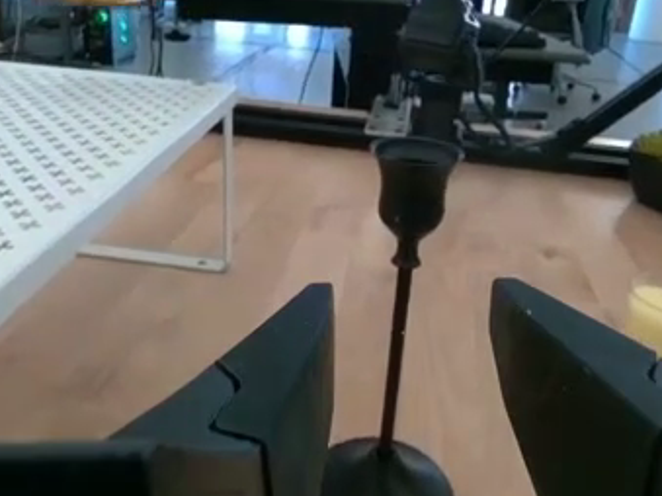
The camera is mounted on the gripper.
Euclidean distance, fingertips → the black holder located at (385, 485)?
20.1 cm.
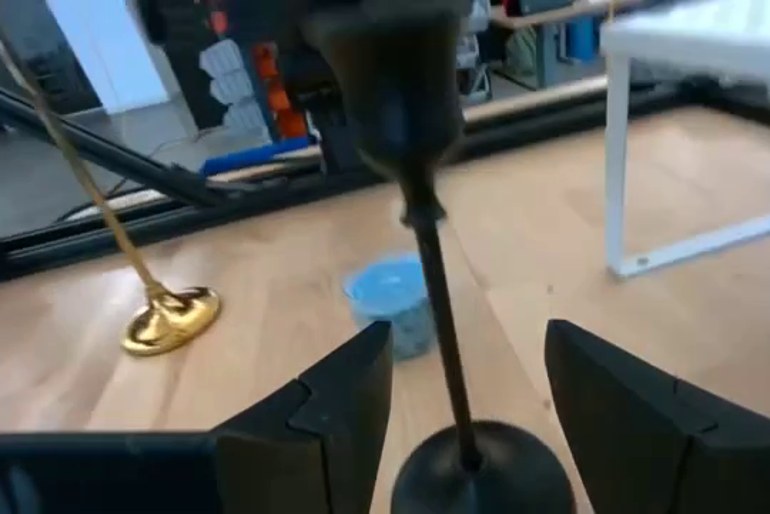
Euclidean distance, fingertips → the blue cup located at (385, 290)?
13.7 cm.
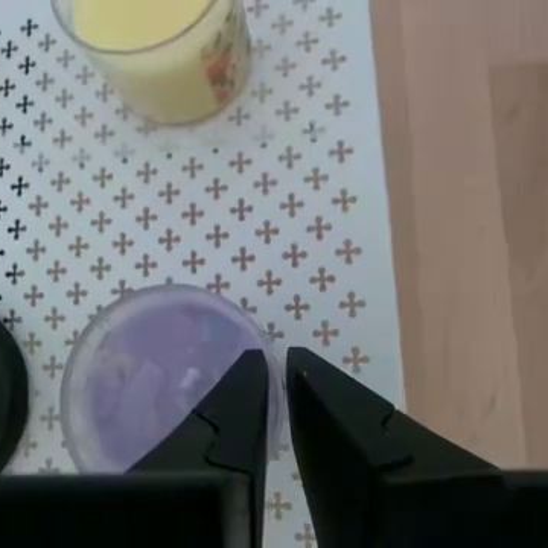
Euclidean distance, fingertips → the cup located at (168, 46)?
8.2 cm.
